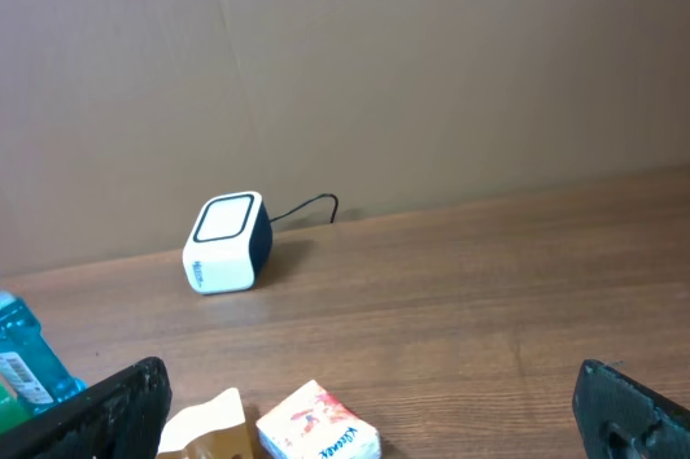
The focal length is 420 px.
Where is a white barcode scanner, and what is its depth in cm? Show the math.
Location: (227, 247)
Edge pixels: (184, 247), (271, 237)
Span in the image = √((271 − 184)² + (247 − 237)²) = 88 px
Actual span ≈ 11.0 cm
Distance from the camera = focal length × actual span / span in the image = 420 × 11.0 / 88 = 52.5 cm
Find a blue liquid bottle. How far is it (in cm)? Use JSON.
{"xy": [0, 323], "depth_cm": 30.6}
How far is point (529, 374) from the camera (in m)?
0.319
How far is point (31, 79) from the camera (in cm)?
59.2
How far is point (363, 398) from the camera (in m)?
0.331
